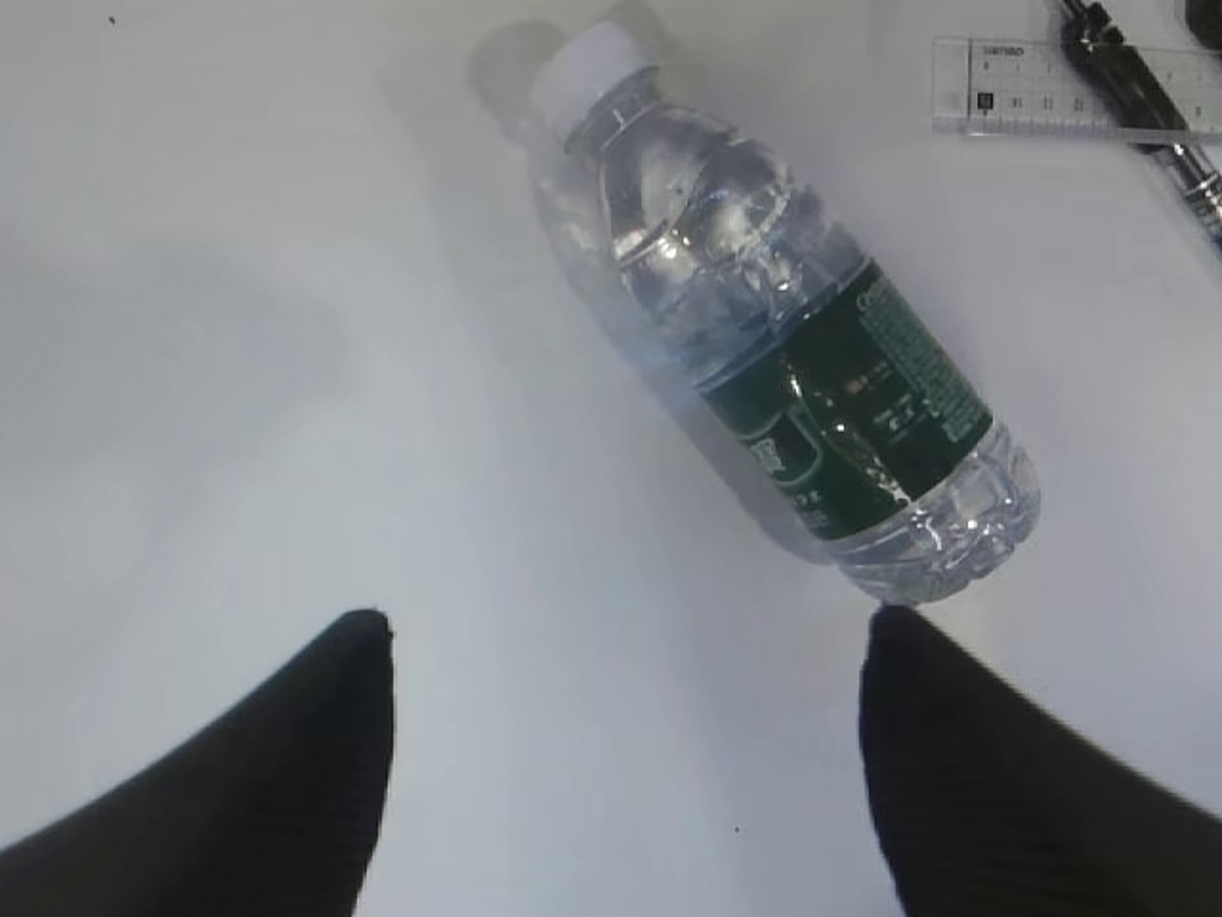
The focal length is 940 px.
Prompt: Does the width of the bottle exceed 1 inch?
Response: Yes.

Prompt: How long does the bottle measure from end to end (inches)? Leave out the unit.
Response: 6.9

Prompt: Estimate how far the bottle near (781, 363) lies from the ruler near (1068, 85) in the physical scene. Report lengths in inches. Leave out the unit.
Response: 5.7

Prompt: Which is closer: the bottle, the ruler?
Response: bottle

